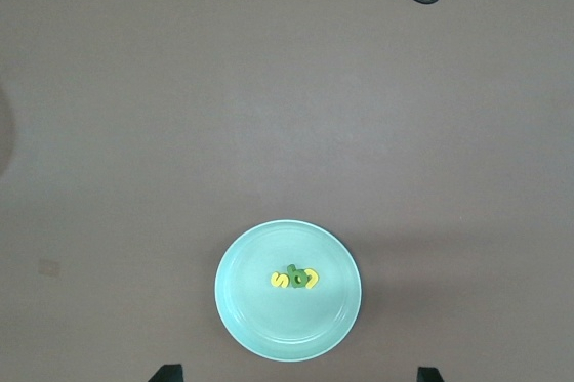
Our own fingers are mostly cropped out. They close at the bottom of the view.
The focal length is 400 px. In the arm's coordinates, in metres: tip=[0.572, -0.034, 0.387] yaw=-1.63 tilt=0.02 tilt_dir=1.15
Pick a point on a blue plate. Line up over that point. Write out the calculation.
Blue plate: pixel (288, 288)
Where the gripper would land: (325, 246)
Error right in the image ≈ -0.053 m
Error up in the image ≈ -0.059 m
Image right, in the arm's axes = (cos(yaw), sin(yaw)) = (cos(-1.63), sin(-1.63)) = (-0.059, -0.998)
Image up, in the arm's axes = (-sin(yaw), cos(yaw)) = (0.998, -0.059)
Move = error right × image right + error up × image up = -0.053 × (-0.059, -0.998) + (-0.059) × (0.998, -0.059) = (-0.056, 0.056) m
Target = tip + move = (0.572, -0.034) + (-0.056, 0.056) = (0.516, 0.022) m
Distance to move = √((-0.056)² + 0.056²) = 0.079 m
Lined up before moving (within 0.02 m)? 0.079 ≥ 0.02, so no
